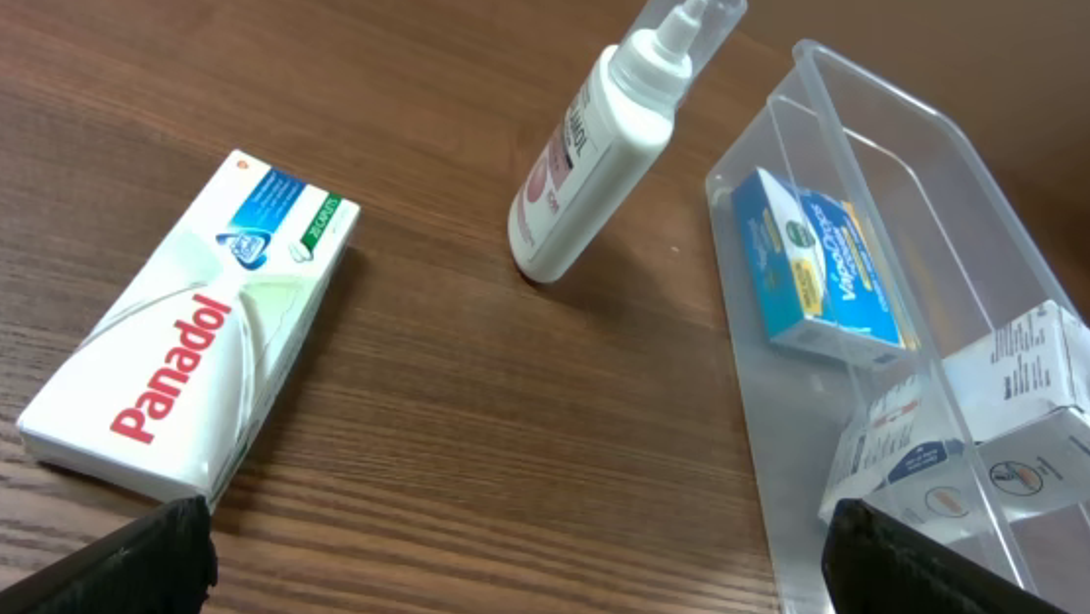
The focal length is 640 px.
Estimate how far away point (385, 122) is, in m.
0.317
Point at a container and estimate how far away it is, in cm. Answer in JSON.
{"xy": [871, 128], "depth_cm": 37.7}
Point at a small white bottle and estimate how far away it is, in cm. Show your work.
Position in the image: (610, 138)
Edges: (576, 95), (663, 148)
Span in the image = sqrt((663 - 576)^2 + (148 - 95)^2) = 102 px
Real span: about 4.0 cm
Depth = focal length * real span / span in the image = 640 * 4.0 / 102 = 25.1 cm
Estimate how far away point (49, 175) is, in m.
0.226
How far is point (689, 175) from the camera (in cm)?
41.5
